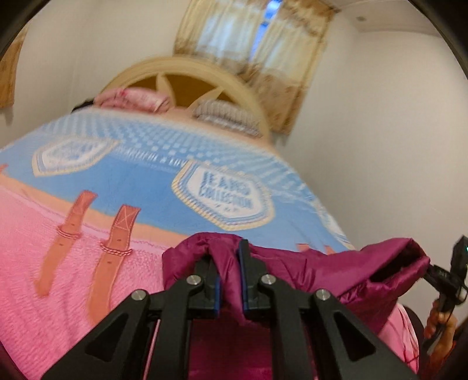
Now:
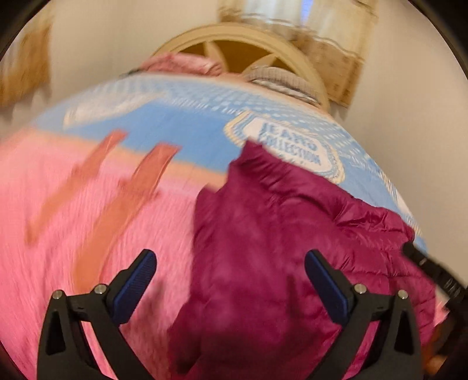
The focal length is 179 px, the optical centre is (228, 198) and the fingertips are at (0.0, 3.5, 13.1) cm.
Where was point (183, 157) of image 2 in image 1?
[143, 217]
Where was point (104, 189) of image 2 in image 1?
[90, 248]
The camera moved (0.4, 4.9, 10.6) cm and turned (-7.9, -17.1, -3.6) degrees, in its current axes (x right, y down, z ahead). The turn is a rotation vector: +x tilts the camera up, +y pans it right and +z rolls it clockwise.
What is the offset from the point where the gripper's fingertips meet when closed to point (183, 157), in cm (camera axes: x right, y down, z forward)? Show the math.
In image 1: (143, 217)
Lens distortion: too large to triangulate
Estimated depth: about 28.0 cm
Right of the camera: about -7.4 cm
Down from the camera: about -6.7 cm
From the fingertips = (right, down, depth) - fingertips = (-7.4, -6.7, 28.0) - (0.0, 3.5, 13.1) = (-7.4, -10.2, 14.9) cm
Would the fingertips close on that exact spot? no
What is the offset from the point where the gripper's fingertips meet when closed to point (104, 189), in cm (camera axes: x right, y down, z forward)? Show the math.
In image 1: (90, 248)
Lens distortion: too large to triangulate
Estimated depth: about 19.6 cm
Right of the camera: about -16.6 cm
Down from the camera: about -1.2 cm
From the fingertips = (right, down, depth) - fingertips = (-16.6, -1.2, 19.6) - (0.0, 3.5, 13.1) = (-16.6, -4.7, 6.5) cm
Would the fingertips close on that exact spot? no
